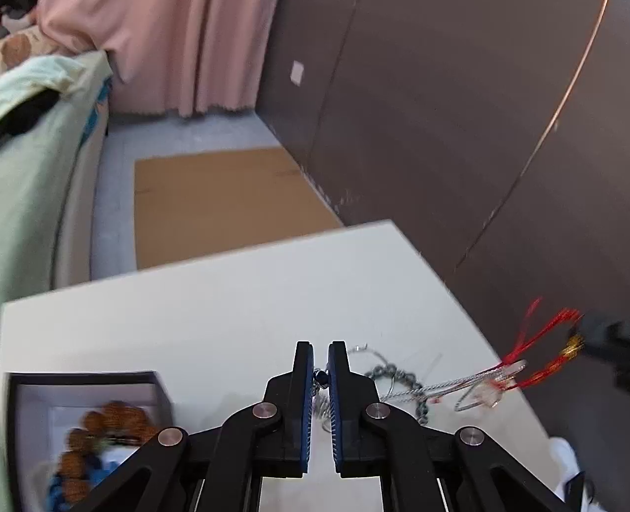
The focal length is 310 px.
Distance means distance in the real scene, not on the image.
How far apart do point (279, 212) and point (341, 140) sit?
0.331 meters

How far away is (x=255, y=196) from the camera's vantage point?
1082mm

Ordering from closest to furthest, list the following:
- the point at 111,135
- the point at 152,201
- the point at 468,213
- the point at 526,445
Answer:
the point at 526,445 → the point at 468,213 → the point at 152,201 → the point at 111,135

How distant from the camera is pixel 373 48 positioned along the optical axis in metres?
0.762

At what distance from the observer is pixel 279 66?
127.2 centimetres

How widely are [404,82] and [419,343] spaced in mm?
723

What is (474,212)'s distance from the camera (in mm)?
620

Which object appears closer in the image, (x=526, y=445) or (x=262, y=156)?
(x=526, y=445)

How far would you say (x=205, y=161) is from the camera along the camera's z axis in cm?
118.2

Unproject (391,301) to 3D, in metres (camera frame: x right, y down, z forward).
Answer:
(0.074, 0.044, 0.285)

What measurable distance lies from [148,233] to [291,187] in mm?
563

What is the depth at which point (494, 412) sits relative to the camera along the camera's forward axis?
0.716 ft

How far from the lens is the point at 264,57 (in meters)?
1.382

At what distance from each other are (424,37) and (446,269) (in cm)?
61.3

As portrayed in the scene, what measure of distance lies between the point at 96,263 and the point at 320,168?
85.1cm

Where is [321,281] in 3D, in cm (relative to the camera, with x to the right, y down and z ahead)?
(0.6, 2.4, 28.4)

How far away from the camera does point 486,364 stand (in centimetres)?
25.4

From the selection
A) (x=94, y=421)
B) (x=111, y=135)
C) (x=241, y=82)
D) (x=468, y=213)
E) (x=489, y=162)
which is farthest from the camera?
(x=241, y=82)

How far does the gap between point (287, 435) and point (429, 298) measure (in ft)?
0.847

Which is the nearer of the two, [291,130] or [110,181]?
[110,181]

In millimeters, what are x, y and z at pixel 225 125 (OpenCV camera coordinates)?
(-465, -684, 1448)

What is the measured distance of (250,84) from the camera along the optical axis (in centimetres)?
141.1

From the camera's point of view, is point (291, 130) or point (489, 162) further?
point (291, 130)
